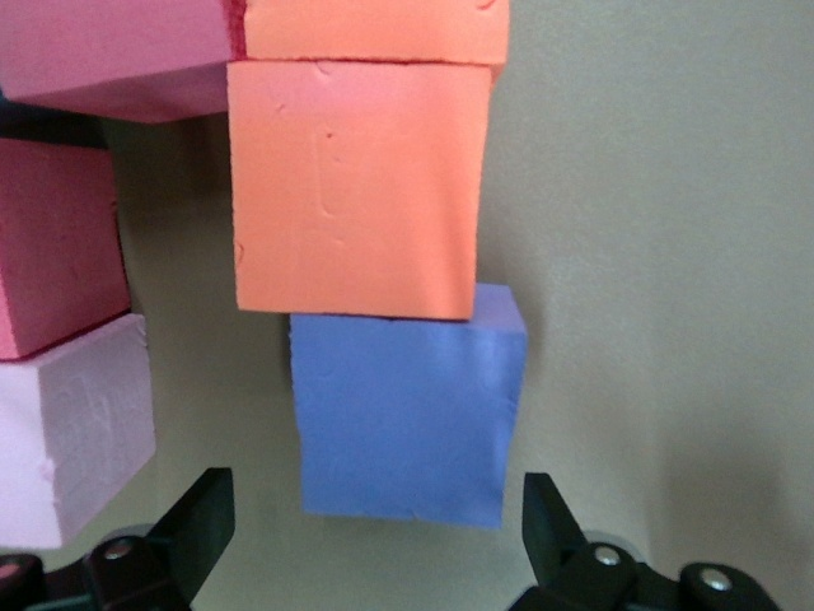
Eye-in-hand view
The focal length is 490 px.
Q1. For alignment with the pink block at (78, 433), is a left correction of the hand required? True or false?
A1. true

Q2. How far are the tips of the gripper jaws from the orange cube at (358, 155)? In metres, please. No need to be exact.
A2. 0.11 metres

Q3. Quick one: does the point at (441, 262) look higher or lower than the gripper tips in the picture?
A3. higher

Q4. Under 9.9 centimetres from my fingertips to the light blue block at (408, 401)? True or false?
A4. true

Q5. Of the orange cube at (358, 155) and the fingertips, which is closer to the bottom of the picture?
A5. the fingertips

